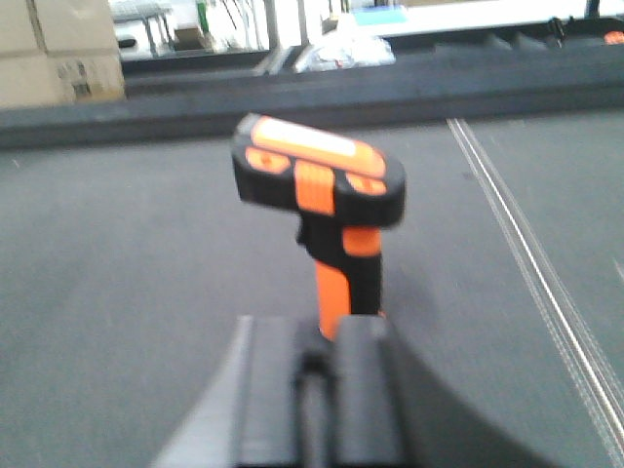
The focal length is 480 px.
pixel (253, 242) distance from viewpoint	52.3 centimeters.
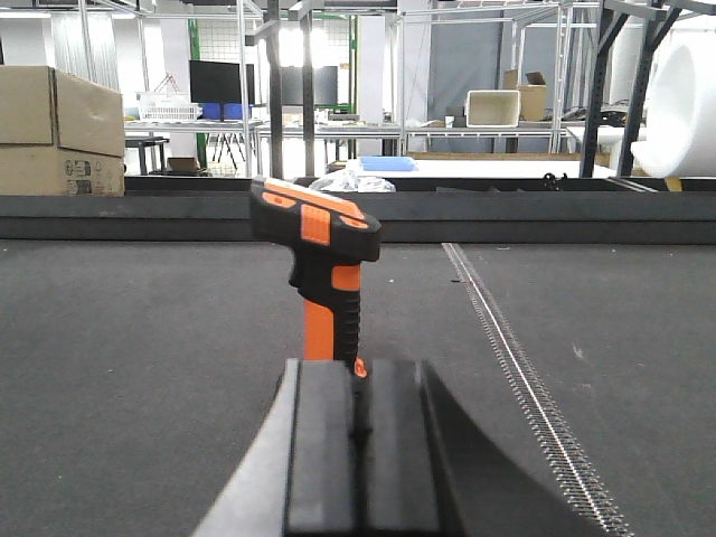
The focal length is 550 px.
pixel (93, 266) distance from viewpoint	81.8 centimeters.
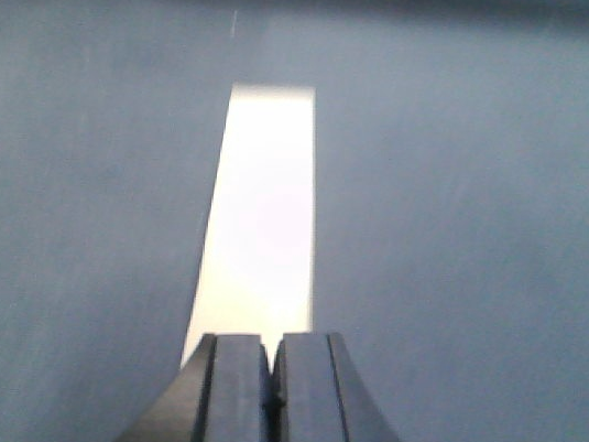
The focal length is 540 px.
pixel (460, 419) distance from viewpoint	39.5 centimeters.
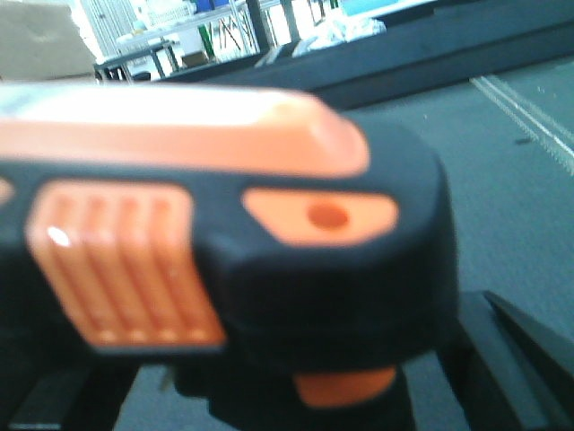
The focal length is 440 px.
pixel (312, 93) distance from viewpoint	63.8 centimeters.
